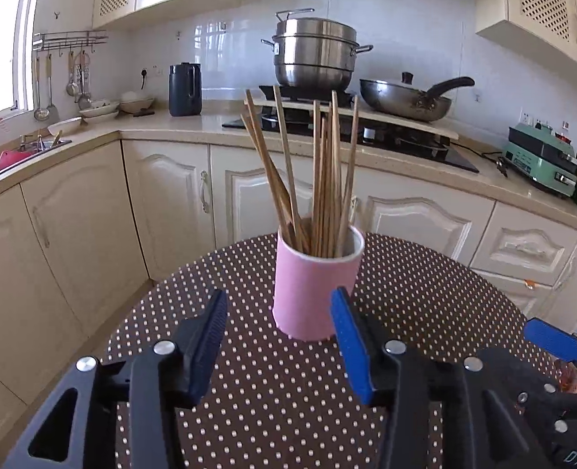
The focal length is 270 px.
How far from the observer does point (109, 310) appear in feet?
3.07

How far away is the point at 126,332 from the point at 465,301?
1.463 ft

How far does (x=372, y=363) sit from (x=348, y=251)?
0.669 feet

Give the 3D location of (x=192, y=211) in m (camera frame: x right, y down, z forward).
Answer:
(-0.324, -0.078, 0.885)

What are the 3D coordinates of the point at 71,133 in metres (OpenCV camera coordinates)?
(-0.908, -0.420, 0.816)

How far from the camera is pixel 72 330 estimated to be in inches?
28.99

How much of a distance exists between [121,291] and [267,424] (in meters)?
1.07

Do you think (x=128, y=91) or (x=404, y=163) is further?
(x=128, y=91)

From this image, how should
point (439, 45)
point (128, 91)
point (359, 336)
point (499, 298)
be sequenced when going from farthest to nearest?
point (128, 91) → point (439, 45) → point (499, 298) → point (359, 336)

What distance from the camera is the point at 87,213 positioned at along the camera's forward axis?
75.2 cm

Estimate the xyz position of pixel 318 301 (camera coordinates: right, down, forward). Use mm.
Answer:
(28, 61, 243)

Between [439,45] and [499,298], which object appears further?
[439,45]

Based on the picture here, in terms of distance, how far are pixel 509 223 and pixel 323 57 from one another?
28.57 inches

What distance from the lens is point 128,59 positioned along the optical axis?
1164mm

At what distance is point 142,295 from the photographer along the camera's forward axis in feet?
3.75

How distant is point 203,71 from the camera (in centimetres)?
118.1

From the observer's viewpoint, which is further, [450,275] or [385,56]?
[385,56]

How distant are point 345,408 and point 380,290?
17.8 centimetres

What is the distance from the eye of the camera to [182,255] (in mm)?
1026

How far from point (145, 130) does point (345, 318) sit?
91.0cm

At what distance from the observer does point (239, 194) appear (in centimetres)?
79.2

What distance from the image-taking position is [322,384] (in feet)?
0.76

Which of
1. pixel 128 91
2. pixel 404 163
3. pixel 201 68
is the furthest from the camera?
pixel 128 91
